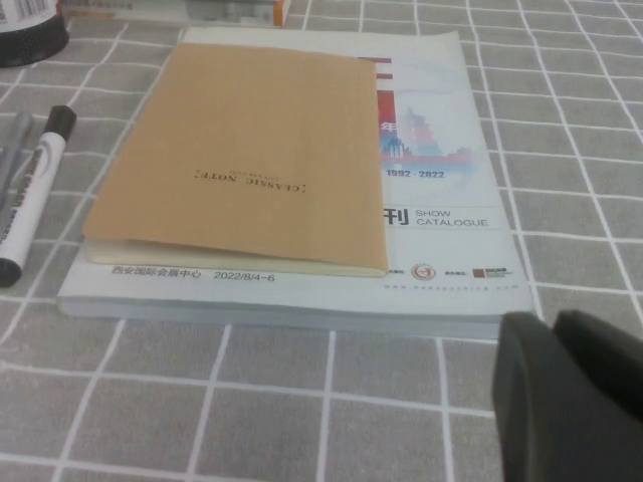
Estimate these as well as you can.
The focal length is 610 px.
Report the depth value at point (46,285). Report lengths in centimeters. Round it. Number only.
29
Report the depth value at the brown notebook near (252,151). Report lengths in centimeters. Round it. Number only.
35
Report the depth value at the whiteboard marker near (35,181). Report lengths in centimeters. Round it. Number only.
33
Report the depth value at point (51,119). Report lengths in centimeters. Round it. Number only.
38
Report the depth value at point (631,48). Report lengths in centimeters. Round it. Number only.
53
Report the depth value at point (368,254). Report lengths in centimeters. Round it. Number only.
30
